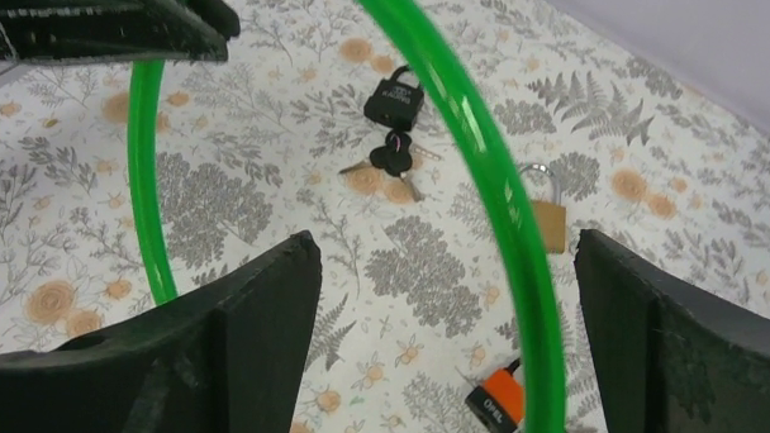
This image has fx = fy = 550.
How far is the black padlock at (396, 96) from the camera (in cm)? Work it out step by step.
Physical size ≈ 5.3 cm
Endpoints: (378, 87), (419, 108)
Size in pixels = sqrt((419 - 378)^2 + (108 - 87)^2) = 46 px
Distance = focal length * physical size / size in pixels = 550 * 5.3 / 46 = 63.4 cm
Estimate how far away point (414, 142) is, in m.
0.61
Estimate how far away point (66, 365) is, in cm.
5.6
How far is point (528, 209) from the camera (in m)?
0.14
